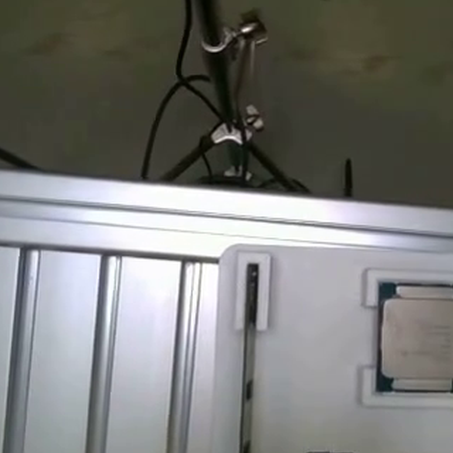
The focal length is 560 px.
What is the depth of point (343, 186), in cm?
113.8
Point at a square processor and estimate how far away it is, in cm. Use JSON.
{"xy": [425, 319], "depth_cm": 26.2}
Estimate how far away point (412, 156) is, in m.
1.155
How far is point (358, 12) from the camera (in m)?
1.172
